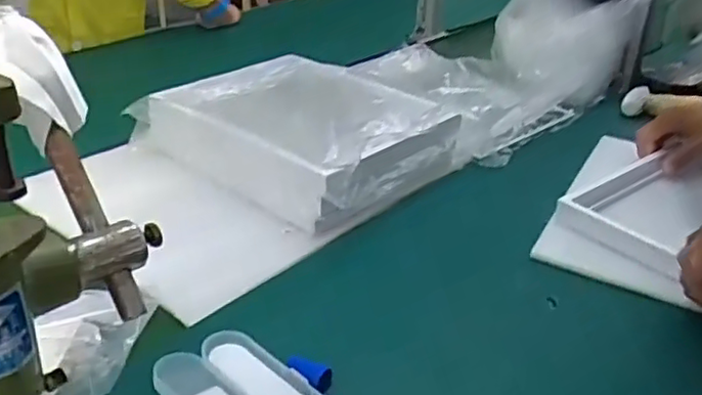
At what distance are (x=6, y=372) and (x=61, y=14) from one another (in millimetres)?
1036

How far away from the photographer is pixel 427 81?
3.483 ft

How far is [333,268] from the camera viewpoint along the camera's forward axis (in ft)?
2.255

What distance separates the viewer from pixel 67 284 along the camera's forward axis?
1.159ft

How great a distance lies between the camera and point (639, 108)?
103.3 centimetres

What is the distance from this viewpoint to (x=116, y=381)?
1.759 ft

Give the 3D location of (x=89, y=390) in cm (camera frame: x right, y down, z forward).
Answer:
(-20.0, 14.8, 52.2)

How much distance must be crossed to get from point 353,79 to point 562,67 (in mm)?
321

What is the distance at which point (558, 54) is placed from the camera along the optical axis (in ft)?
3.302

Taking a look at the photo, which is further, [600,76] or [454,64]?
[454,64]

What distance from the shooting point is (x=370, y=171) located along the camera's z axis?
764 mm

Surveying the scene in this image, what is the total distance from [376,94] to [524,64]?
29.7 centimetres

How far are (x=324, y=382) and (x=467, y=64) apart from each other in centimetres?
69.2

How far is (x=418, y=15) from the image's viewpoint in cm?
138.8

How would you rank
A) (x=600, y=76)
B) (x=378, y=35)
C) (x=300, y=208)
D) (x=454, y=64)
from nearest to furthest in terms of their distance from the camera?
(x=300, y=208)
(x=600, y=76)
(x=454, y=64)
(x=378, y=35)

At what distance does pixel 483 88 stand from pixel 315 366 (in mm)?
607

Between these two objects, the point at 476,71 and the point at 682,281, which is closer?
the point at 682,281

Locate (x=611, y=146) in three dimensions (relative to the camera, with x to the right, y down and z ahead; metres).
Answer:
(0.355, -0.069, 0.929)

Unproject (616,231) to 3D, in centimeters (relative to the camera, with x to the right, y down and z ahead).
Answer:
(27.3, 3.5, 70.0)

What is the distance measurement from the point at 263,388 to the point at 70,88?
0.282m

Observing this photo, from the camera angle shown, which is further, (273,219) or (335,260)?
(273,219)

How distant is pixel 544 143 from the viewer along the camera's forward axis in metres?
0.967

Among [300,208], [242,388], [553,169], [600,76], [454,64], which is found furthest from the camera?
[454,64]
